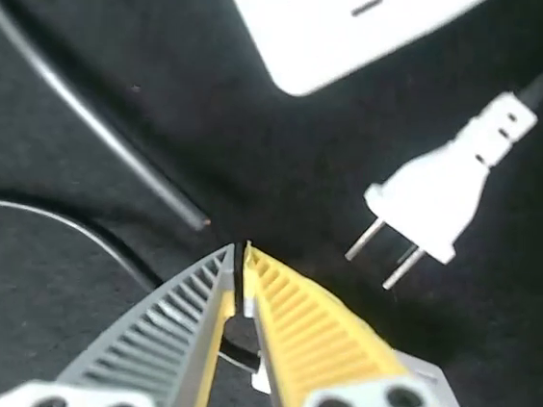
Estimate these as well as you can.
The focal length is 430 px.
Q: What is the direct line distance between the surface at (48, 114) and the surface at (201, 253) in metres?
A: Approx. 0.056 m.
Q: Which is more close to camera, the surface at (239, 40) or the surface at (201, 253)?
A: The surface at (239, 40).
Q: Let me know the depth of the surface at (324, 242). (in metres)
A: Approx. 0.125 m.
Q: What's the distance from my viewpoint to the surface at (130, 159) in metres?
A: Approx. 0.115 m.
